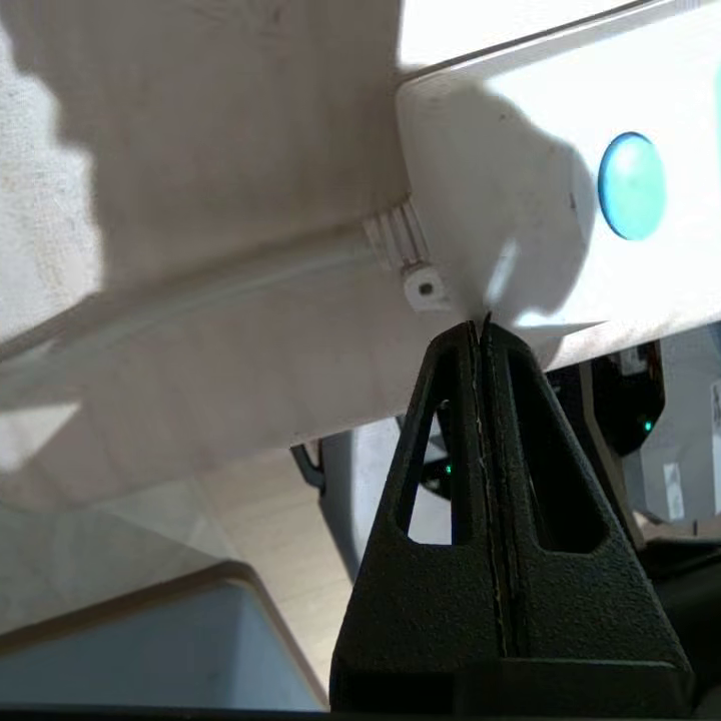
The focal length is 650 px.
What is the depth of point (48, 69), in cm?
11.9
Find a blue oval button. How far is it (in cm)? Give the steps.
Location: (630, 176)
Opposite edges: (631, 132), (631, 239)
Span in pixels = 239 - 132 = 107 px
Physical span: about 2.0 cm
Depth = focal length * physical span / span in pixels = 650 * 2.0 / 107 = 12.1 cm
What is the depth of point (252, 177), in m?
0.133
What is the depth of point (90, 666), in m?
1.013
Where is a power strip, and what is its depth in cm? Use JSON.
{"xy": [687, 161], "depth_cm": 12.3}
